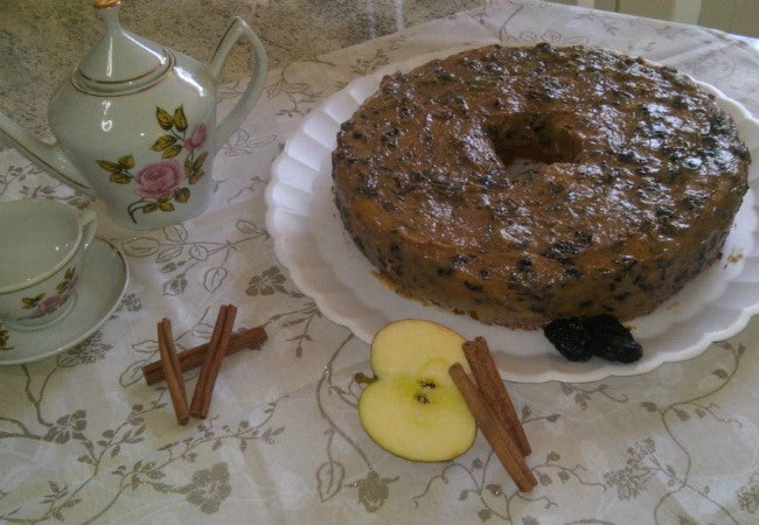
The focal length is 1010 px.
Physically, the halved apple is about 7.2 centimeters in length.
Physically, the ring-shaped cake is about 23.8 centimeters in length.
Physically, the teapot handle @ x=252, y=84 is about 8.5 centimeters in length.
Out of the teapot handle @ x=252, y=84 and the cinnamon stick @ x=494, y=431, the one further from the camera is the teapot handle.
The camera sees the bundle of cinnamon sticks @ x=494, y=411 at a depth of 51.0 centimeters.
